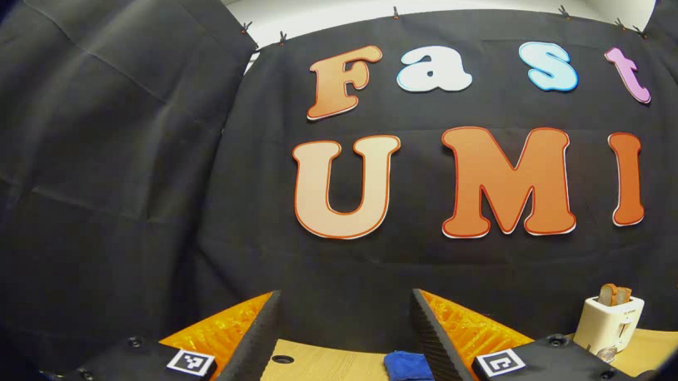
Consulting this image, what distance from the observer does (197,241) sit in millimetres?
799

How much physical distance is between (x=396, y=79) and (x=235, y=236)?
772 millimetres

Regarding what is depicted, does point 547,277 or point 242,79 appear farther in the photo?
point 242,79

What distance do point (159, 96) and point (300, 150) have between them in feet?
1.641

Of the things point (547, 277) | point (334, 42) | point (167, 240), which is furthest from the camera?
point (334, 42)

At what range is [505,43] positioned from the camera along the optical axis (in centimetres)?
66.0

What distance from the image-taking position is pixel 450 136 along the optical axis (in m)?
0.642

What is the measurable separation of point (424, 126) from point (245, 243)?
67.2 cm

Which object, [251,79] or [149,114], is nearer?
[149,114]

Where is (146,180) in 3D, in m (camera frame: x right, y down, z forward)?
(-0.539, -0.024, 0.603)

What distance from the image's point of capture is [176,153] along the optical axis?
0.718 metres

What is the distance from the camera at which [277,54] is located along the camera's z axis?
0.979 m

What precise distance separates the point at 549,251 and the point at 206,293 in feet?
3.349

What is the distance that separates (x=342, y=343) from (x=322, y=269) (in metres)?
0.264

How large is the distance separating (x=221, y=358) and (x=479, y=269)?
63.0 centimetres

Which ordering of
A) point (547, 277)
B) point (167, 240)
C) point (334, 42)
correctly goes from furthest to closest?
point (334, 42)
point (167, 240)
point (547, 277)

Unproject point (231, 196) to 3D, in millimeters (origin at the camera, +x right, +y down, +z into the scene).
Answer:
(-360, 26, 838)

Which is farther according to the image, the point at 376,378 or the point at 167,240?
the point at 167,240

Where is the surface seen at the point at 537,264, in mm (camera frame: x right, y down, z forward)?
(472, 210, 484)

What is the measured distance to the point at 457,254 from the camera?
578mm

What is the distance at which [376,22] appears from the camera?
884 mm

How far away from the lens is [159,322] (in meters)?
0.566

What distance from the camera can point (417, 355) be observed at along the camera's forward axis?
0.543 m
